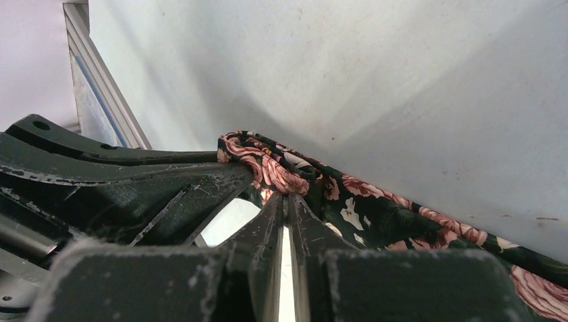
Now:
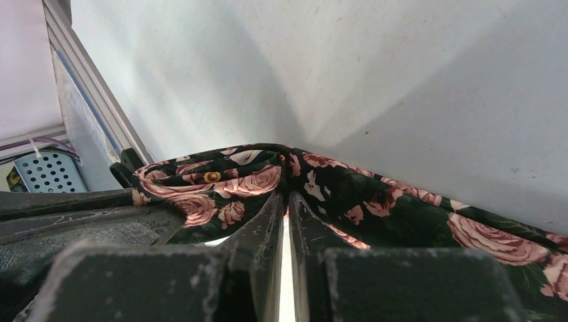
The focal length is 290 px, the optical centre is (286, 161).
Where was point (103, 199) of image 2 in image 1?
moved
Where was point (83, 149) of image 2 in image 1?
hidden
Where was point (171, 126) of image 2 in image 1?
[175, 128]
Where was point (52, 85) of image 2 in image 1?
[70, 88]
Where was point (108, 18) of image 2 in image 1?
[122, 30]
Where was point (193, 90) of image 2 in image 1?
[194, 97]
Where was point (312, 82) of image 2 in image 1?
[289, 94]
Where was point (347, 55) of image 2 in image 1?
[315, 72]
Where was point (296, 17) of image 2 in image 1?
[275, 39]
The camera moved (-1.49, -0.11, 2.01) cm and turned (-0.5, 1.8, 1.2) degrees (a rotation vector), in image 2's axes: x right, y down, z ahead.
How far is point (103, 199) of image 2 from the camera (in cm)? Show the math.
Same point in image 1: it moved, so can't triangulate
Depth by eye ≈ 12.4 cm
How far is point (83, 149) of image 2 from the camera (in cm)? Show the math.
Same point in image 1: hidden, so can't triangulate
Depth by eye ≈ 47.8 cm
